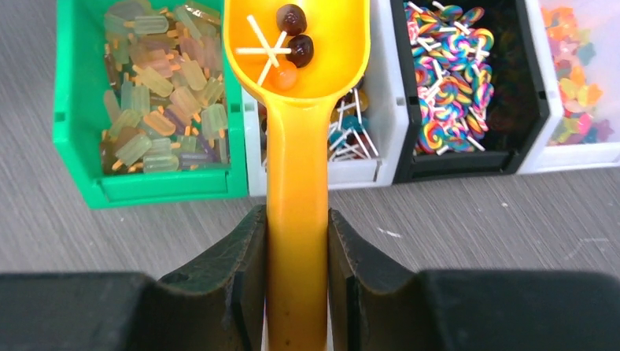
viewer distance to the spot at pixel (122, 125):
27.5cm
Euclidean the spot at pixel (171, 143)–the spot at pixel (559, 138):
35.5cm
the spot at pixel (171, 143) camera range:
28.2cm
